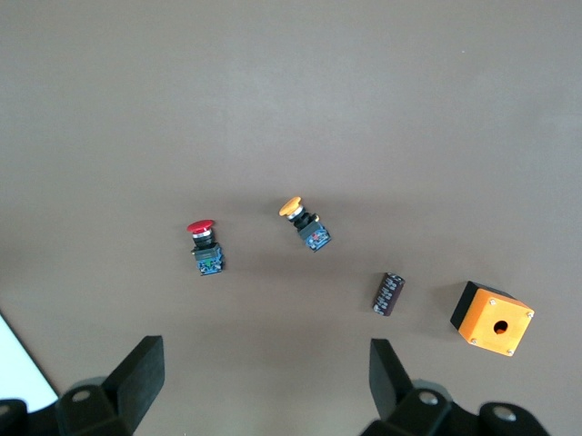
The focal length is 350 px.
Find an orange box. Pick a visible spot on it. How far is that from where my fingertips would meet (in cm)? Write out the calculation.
Where the fingertips would meet: at (270, 347), depth ≈ 16.4 cm
Orange box: at (492, 318), depth ≈ 50.0 cm
Forward = object depth − fingertip depth = 50.0 − 16.4 = 33.6 cm
Right of the fingertips ≈ 29.6 cm
Down from the fingertips ≈ 8.2 cm
Straight-line distance = √(forward² + right² + down²) = √(33.6² + 29.6² + 8.2²) = 45.5 cm
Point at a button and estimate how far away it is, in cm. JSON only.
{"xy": [205, 243], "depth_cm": 51.9}
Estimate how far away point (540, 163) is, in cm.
51.4
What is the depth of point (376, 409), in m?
0.60
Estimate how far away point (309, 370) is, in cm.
58.8
